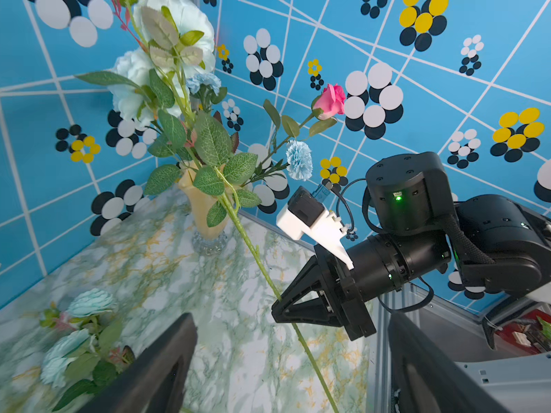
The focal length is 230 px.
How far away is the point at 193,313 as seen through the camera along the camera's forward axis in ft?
1.752

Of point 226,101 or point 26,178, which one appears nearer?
point 26,178

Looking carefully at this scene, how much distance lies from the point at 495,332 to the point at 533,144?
51.9cm

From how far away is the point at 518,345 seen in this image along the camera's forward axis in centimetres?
63.2

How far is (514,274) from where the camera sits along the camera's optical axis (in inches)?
7.25

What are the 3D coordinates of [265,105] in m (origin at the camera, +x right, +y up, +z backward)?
(-0.019, 0.199, -0.476)

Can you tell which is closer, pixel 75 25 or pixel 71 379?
pixel 75 25

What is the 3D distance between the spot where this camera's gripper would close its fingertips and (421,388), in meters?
0.048

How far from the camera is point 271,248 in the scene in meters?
0.702

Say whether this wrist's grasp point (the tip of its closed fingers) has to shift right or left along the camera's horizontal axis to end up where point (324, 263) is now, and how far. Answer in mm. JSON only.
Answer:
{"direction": "right", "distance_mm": 51}

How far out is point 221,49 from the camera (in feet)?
1.903

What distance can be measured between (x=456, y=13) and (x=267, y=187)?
0.574 m

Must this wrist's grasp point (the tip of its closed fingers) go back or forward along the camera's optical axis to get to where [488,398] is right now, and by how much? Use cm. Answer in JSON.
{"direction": "back", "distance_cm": 4.3}

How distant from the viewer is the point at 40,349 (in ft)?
1.471

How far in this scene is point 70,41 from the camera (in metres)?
0.381

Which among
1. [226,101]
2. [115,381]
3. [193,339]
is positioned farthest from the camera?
[226,101]

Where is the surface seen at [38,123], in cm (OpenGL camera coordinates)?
(-38.9, 12.8, -39.5)

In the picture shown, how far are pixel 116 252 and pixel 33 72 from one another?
0.373 m

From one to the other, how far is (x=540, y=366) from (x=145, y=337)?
0.641 m

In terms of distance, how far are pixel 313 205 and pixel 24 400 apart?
544 mm

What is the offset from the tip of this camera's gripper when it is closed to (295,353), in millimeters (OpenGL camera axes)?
(42, -256, -424)

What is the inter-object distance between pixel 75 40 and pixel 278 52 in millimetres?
374

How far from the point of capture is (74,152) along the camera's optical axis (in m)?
0.470

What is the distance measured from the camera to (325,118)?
0.395 m

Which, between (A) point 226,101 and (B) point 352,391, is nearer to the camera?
(B) point 352,391

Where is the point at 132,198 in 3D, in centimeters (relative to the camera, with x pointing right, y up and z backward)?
(-39.2, 2.4, -66.0)

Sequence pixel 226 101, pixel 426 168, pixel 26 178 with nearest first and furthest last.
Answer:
1. pixel 426 168
2. pixel 26 178
3. pixel 226 101
